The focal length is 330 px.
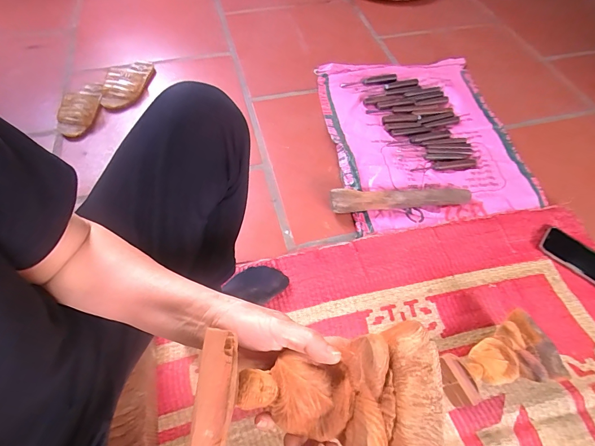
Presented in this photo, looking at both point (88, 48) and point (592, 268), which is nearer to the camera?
point (592, 268)

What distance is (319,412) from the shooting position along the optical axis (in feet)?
0.872

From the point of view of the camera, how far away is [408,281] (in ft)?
2.208

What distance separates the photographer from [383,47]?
1.129m

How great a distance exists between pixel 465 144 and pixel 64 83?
3.665 feet

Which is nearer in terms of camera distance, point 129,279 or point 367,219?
point 129,279

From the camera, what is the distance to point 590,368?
0.588 metres

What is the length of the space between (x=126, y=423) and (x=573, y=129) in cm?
116.6

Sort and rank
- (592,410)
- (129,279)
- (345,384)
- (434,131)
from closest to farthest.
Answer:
(345,384), (129,279), (592,410), (434,131)

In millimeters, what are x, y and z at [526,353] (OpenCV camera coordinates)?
(371, 211, 534)

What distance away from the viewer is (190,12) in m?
1.168

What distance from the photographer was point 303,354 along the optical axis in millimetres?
278

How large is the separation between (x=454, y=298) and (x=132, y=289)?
56.9cm

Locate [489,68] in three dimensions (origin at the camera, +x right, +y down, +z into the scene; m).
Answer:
(0.648, -0.522, 1.114)

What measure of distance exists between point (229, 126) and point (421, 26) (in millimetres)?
1089

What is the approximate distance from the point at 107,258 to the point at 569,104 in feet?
4.607

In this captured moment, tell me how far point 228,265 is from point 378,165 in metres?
0.469

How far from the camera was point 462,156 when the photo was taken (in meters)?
0.838

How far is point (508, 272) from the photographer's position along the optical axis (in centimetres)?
67.5

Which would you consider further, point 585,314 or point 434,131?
point 434,131

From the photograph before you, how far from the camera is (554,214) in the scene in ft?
2.437

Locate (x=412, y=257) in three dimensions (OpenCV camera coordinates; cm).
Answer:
(24.4, 7.2, 69.9)

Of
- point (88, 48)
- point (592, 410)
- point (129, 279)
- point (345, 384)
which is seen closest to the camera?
point (345, 384)
